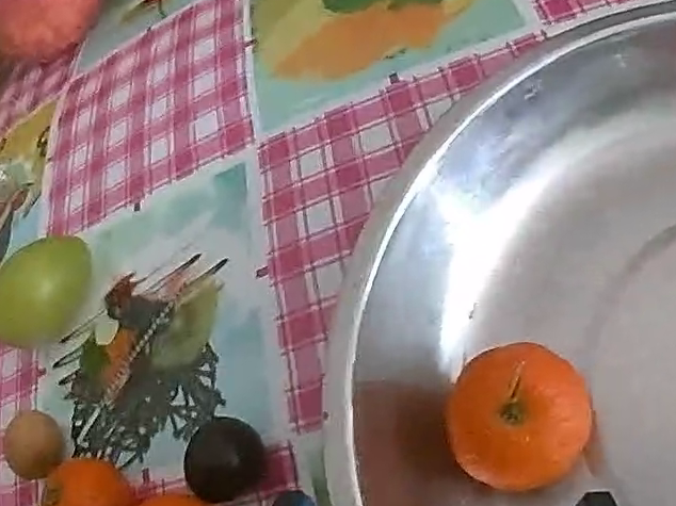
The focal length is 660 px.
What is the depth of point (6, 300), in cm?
22.7
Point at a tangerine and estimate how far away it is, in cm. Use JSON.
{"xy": [86, 495], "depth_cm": 18.7}
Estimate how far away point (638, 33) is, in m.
0.182
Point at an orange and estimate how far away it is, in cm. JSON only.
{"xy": [519, 409], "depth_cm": 15.5}
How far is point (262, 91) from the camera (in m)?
0.262
